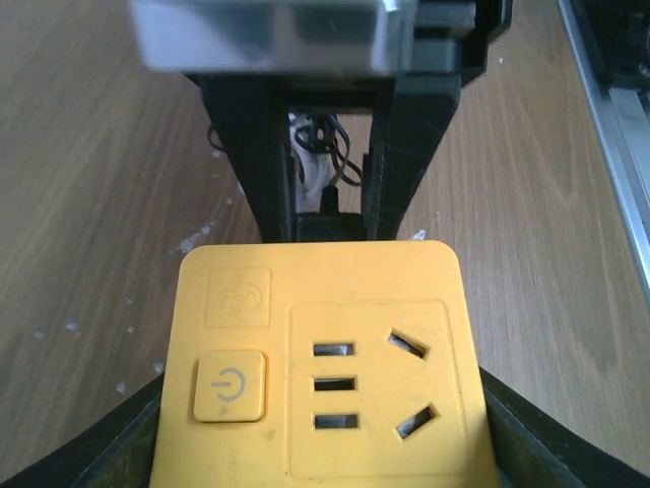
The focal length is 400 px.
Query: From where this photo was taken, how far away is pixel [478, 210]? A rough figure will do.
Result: Its depth is about 0.24 m.
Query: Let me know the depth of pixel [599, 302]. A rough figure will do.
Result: 0.22 m from the camera.
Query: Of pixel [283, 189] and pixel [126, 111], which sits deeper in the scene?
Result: Pixel [126, 111] sits farther back.
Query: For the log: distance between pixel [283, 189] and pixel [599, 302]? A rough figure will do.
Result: Roughly 0.20 m.
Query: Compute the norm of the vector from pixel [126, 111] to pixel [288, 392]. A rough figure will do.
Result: They're about 0.26 m apart.
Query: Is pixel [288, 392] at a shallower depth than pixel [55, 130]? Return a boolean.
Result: True
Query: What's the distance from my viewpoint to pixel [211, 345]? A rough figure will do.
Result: Approximately 0.08 m.
